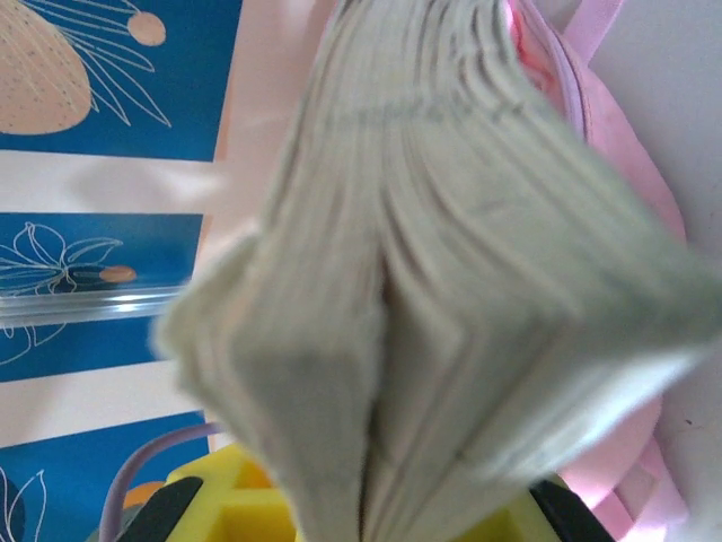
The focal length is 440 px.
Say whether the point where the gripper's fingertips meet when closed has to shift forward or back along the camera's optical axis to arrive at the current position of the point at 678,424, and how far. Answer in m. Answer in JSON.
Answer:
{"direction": "forward", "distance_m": 0.128}

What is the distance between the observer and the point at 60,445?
733 millimetres

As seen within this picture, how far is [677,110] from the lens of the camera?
215 millimetres

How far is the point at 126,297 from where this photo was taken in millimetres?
875

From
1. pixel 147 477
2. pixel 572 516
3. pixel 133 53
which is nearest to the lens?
pixel 572 516

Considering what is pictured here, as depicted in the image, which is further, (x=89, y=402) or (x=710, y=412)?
(x=89, y=402)

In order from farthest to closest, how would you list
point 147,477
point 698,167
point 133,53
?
1. point 147,477
2. point 133,53
3. point 698,167

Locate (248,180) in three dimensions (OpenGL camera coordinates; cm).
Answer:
(-17.1, 14.1, -68.7)

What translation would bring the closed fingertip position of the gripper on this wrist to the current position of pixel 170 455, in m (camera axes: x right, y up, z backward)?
(-0.337, -0.296, -0.692)

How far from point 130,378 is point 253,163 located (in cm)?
48.3

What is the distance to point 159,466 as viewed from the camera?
0.771m

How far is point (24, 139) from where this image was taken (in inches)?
20.50

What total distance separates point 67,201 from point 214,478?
698 millimetres

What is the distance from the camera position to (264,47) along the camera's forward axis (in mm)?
500

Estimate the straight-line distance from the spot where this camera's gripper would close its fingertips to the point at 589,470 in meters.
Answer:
0.191

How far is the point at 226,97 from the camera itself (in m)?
0.545

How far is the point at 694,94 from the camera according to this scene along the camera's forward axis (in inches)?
8.19

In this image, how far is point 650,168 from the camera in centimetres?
22.1

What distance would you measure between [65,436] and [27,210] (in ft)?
1.266

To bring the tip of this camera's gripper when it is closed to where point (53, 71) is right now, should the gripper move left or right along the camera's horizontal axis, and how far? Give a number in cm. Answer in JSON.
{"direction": "left", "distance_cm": 32.2}

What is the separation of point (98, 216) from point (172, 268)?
19.7 centimetres

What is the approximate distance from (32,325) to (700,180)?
0.976m

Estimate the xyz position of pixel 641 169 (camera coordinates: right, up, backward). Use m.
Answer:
(0.141, 0.050, -0.219)

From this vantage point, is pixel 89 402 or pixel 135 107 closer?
pixel 135 107

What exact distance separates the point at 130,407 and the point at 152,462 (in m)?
0.108

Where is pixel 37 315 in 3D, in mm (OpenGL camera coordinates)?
(-592, -82, -809)

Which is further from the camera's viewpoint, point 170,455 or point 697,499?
point 170,455
